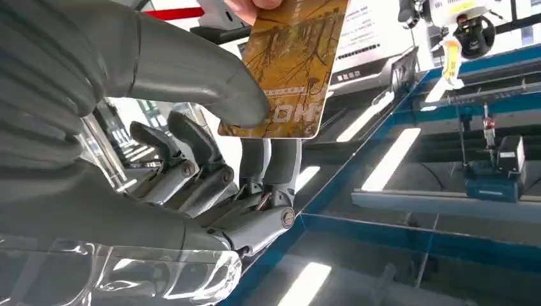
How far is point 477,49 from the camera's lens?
1661 mm

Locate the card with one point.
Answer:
(290, 64)
